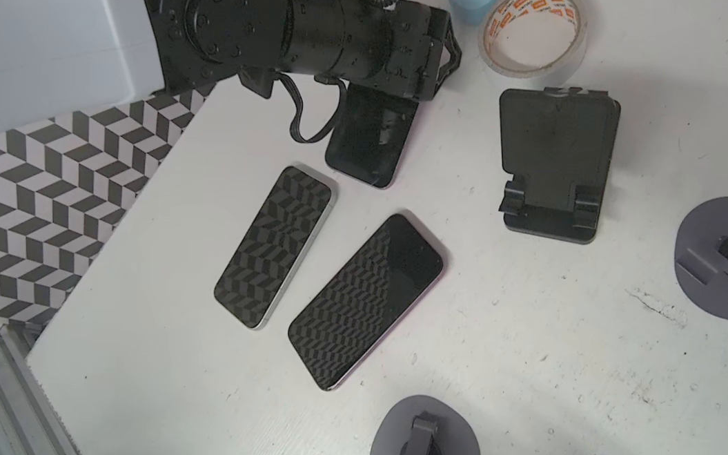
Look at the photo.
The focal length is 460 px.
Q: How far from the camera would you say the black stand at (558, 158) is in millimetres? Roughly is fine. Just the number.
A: 307
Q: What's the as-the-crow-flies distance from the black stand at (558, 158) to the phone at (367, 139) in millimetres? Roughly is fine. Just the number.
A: 180
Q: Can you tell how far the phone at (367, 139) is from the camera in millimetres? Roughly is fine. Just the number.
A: 431
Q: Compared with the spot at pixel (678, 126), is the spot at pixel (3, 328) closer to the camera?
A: No.
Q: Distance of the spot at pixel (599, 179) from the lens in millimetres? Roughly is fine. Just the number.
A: 307
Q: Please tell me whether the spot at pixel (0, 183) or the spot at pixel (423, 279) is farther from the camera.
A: spot at pixel (0, 183)
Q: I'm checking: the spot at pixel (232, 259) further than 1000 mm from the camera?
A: No.
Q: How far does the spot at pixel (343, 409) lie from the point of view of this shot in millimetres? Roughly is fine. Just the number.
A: 377
